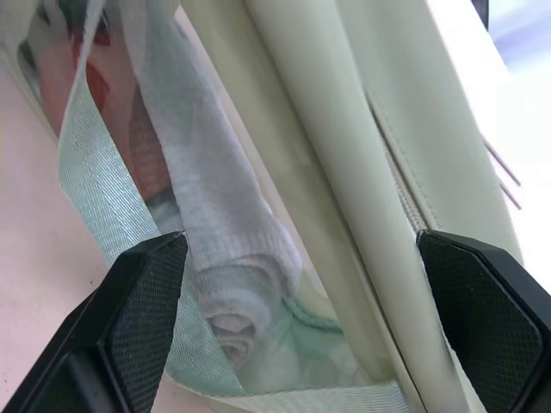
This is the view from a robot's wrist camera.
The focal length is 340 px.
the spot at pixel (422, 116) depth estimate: 9.8 cm
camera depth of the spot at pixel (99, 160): 11.8 cm
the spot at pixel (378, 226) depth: 7.7 cm
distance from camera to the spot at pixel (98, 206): 11.8 cm
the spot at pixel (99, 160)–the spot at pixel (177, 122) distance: 4.0 cm
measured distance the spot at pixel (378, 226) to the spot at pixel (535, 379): 3.9 cm
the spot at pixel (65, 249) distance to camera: 16.6 cm
